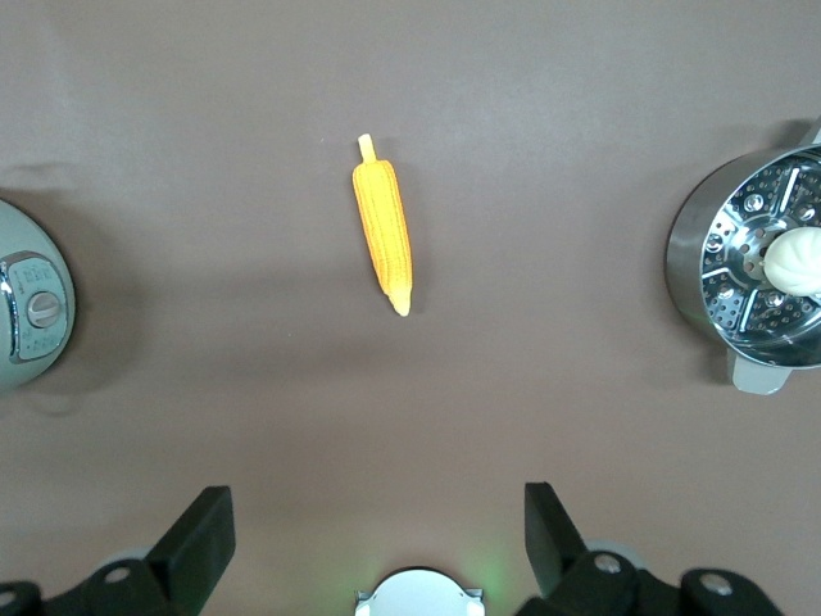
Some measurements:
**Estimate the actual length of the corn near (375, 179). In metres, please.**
0.21 m.

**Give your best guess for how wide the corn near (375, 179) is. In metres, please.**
Just about 0.05 m.

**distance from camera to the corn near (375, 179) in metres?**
Its depth is about 0.54 m.

